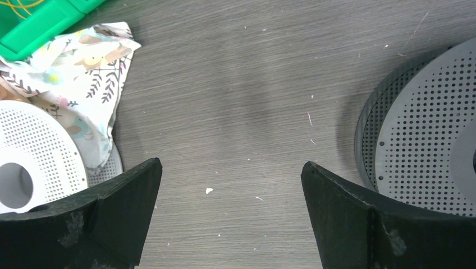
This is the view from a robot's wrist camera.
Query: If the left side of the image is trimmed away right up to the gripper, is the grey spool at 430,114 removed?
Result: No
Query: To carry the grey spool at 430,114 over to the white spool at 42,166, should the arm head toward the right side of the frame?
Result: No
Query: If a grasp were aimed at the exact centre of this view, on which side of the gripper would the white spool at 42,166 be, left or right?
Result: Left
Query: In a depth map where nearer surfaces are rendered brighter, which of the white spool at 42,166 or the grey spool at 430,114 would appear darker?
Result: The white spool
